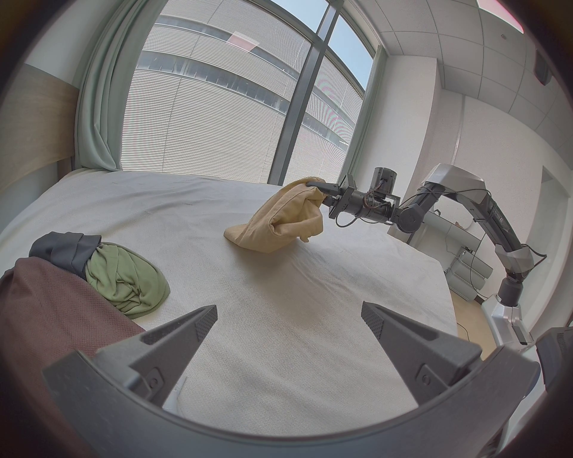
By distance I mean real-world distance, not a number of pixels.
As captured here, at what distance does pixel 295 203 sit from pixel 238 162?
3.790 ft

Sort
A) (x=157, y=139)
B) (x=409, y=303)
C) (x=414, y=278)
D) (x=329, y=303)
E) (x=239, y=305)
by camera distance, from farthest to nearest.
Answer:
1. (x=157, y=139)
2. (x=414, y=278)
3. (x=409, y=303)
4. (x=329, y=303)
5. (x=239, y=305)

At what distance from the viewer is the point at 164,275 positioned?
8.02 inches

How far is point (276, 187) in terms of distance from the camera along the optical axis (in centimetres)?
130.1

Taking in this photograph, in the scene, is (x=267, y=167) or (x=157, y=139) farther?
(x=267, y=167)

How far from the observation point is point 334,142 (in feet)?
5.487

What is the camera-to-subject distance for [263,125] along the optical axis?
1.204 m

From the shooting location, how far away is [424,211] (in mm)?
289

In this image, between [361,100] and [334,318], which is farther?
[361,100]

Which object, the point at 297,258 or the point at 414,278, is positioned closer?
the point at 297,258

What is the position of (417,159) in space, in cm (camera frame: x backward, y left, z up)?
(-141.2, -157.8, 83.5)

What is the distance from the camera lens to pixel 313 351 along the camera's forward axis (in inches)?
7.02

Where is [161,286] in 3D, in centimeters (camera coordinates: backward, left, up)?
(-17.4, 17.6, -8.1)

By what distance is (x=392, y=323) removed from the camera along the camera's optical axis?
0.197 feet

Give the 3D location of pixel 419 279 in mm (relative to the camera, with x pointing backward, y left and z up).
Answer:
(-459, -505, -191)

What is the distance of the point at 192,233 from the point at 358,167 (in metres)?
2.143

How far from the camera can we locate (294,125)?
125.9cm

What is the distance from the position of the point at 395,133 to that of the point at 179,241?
2.374m

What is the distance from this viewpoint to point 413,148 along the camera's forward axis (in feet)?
4.655

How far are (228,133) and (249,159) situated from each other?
298 millimetres

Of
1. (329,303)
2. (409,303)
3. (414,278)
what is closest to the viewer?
(329,303)

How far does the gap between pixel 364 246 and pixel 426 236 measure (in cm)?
215.3

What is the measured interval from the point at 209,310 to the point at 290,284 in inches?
8.89
